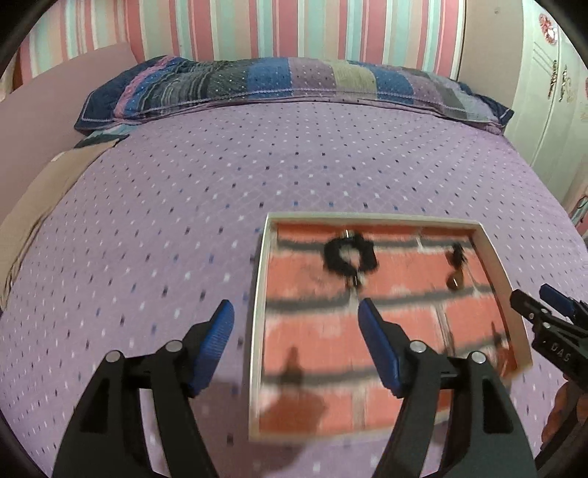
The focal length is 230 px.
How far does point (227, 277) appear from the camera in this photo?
0.255 meters

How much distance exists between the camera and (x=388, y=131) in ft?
1.774

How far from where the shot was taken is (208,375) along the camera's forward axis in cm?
7.4

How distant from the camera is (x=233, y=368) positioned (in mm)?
188

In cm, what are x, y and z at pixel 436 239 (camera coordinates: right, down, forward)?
(20.9, -0.2, 28.7)

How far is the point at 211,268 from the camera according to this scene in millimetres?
263

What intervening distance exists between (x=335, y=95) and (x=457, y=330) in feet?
2.633

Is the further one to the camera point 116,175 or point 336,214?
point 116,175

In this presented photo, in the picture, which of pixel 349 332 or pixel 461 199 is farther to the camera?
pixel 461 199

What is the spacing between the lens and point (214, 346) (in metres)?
0.085

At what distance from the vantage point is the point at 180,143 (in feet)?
1.684

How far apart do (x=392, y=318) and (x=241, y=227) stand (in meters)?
0.222

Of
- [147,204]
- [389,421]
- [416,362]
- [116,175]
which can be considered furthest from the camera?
[116,175]

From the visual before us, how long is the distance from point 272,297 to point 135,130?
0.892 m

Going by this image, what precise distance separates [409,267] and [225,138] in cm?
49.1

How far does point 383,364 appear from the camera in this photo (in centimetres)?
7.1

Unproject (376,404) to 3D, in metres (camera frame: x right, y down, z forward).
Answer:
(0.077, 0.153, 0.161)

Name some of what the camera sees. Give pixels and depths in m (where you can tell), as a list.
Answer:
- dotted bedspread [154,228]: 0.311 m
- shallow white-rimmed tray [259,294]: 0.209 m
- white wardrobe [547,92]
- striped patchwork pillow [294,85]: 0.679 m
